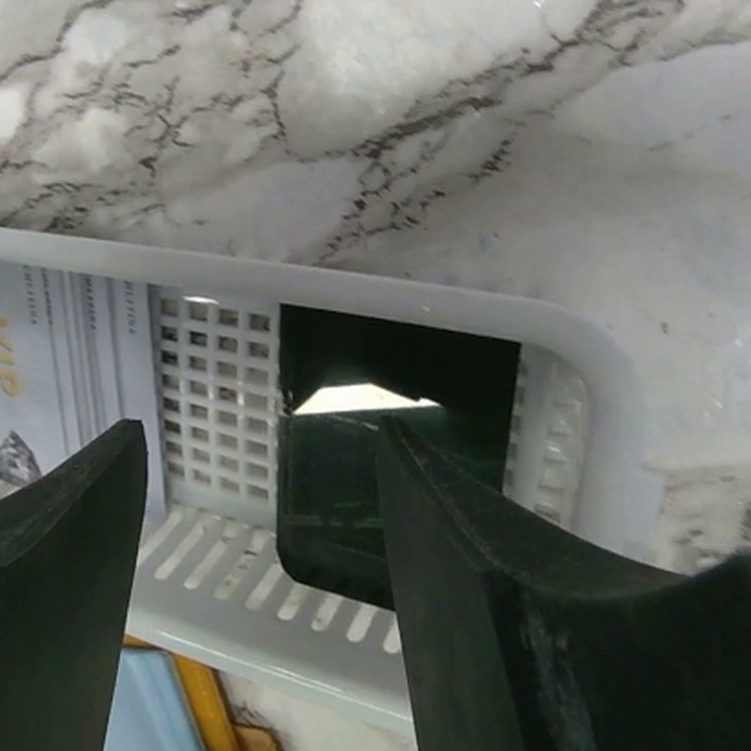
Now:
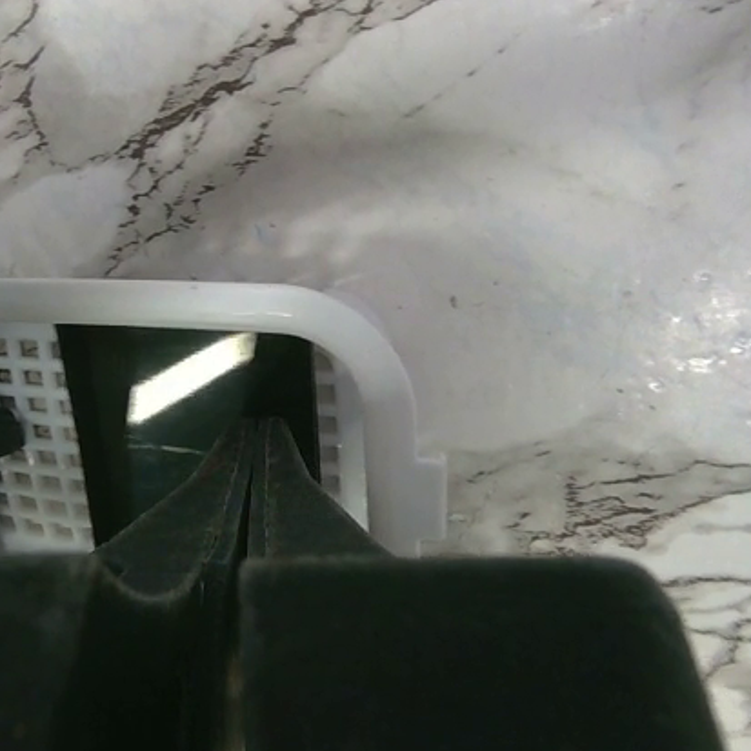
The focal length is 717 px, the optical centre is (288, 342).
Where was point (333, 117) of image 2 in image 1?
[577, 143]
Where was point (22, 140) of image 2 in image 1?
[261, 128]
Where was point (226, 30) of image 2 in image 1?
[485, 50]
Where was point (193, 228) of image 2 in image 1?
[416, 228]
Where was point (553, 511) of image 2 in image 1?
[727, 533]
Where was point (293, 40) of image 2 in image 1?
[551, 67]
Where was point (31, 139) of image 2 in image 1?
[270, 128]
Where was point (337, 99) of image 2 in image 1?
[584, 126]
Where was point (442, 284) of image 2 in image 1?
[657, 310]
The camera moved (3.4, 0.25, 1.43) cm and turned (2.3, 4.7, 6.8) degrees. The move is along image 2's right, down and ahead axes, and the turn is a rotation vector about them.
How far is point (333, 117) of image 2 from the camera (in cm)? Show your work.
Same point in image 1: (577, 143)
Lens distortion: small
With the camera's turn undone = (577, 143) rotated by (-2.3, -4.7, -6.8) degrees = (485, 151)
Disparity in x = 485 − 333 = 152 px
Pixels from centre = 485 − 288 = 197 px
Depth = (focal length × move right − pixels from centre × move ahead) / disparity = (717 × 3.4 − 197 × 1.43) / 152 = (2437.8 − 281.71) / 152 = 2156.09 / 152 = 14.2 cm
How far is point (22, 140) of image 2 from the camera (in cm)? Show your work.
Same point in image 1: (261, 128)
Lens distortion: small
With the camera's turn undone = (261, 128) rotated by (-2.3, -4.7, -6.8) degrees = (179, 166)
Disparity in x = 179 − 22 = 157 px
Pixels from centre = 179 − 288 = -109 px
Depth = (focal length × move right − pixels from centre × move ahead) / disparity = (717 × 3.4 − (-109) × 1.43) / 157 = (2437.8 − (-155.87)) / 157 = 2593.67 / 157 = 16.5 cm
